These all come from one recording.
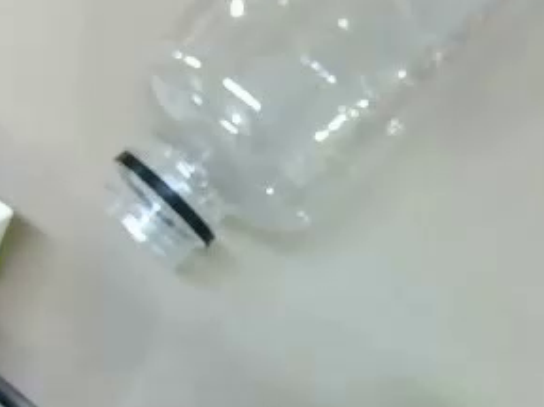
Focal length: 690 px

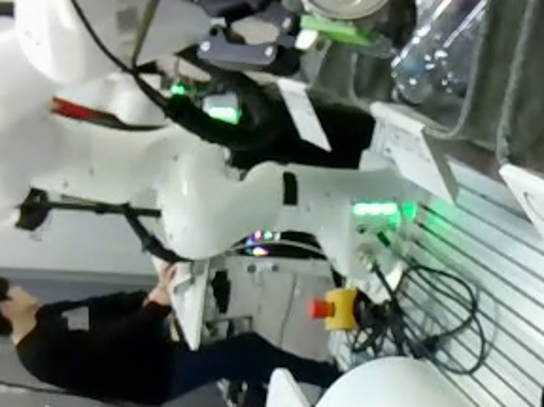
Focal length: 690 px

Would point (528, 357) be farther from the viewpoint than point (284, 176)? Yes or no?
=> no
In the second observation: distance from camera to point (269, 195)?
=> 1029mm
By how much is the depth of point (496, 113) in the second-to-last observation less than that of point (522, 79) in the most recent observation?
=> 238mm
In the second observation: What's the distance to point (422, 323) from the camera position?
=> 943mm
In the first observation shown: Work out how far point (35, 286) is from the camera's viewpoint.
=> 259mm
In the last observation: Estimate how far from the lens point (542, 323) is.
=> 684mm
